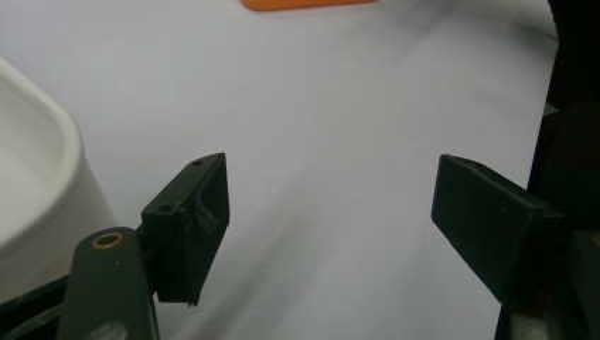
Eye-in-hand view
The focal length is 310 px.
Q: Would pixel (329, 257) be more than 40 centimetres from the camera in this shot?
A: no
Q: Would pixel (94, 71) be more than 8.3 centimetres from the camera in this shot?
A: yes
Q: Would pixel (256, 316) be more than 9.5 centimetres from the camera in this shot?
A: yes
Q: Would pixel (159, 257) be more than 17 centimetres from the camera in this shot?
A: no
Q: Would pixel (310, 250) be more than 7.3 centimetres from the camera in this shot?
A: yes
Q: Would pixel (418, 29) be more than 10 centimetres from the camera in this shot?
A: yes
